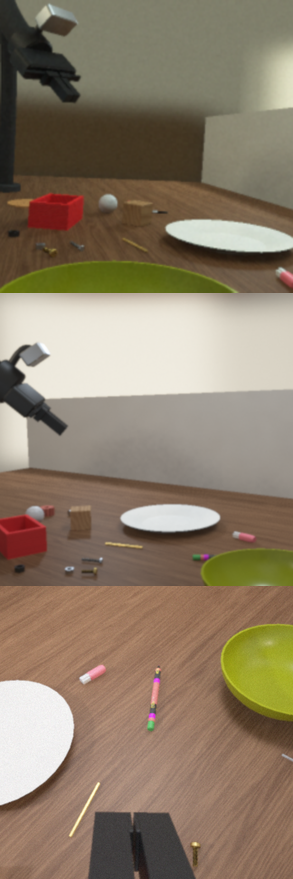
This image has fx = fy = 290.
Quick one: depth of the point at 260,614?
0.60 meters
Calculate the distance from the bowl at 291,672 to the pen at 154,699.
0.23 meters
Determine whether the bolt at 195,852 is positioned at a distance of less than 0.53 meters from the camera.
yes
